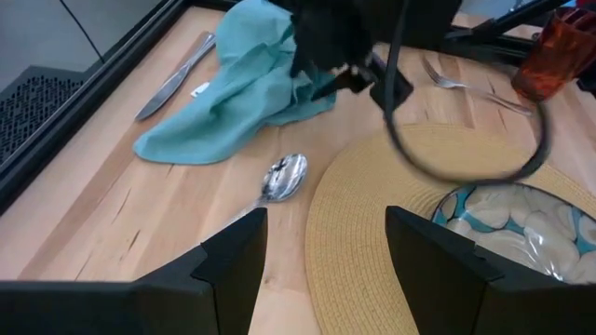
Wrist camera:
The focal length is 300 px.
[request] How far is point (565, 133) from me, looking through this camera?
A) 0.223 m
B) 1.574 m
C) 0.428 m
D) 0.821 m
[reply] C
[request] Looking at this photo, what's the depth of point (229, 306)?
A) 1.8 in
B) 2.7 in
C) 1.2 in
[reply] B
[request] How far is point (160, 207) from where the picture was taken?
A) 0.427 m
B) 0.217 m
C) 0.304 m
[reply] C
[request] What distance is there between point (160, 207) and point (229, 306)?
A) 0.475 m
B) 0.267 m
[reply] B
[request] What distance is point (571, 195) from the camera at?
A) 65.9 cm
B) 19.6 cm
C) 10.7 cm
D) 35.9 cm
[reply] D
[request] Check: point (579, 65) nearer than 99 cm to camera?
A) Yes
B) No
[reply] A
